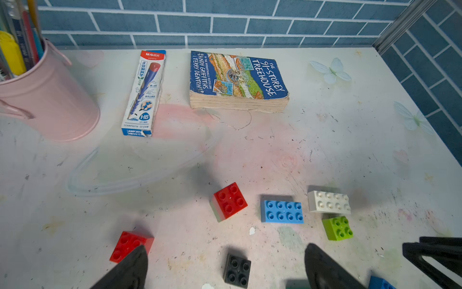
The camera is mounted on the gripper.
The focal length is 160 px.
Query: Would packing the pink cup at pixel (44,97) away shrink the tally of items right of the gripper in the camera's view? Answer in JSON.
Result: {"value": "no"}
Query: If the image were flipped only top to bottom, which side of the book at pixel (233,81) would the small green brick at pixel (339,232) be on, right or left? Answer in JSON.
Result: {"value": "right"}
Query: Scanning this image left to right, as in English, would you reach the pink cup at pixel (44,97) after or before the centre? Answer in JSON.
Result: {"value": "before"}
Query: If the camera photo were rotated 180 degrees, which side of the book at pixel (233,81) would the small green brick at pixel (339,232) appear on: right or left? Answer in JSON.
Result: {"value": "left"}
Query: If this picture were rotated 90 degrees counterclockwise, which of the pink cup at pixel (44,97) or the small green brick at pixel (339,232) would be further left? Answer in JSON.
Result: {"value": "the pink cup"}
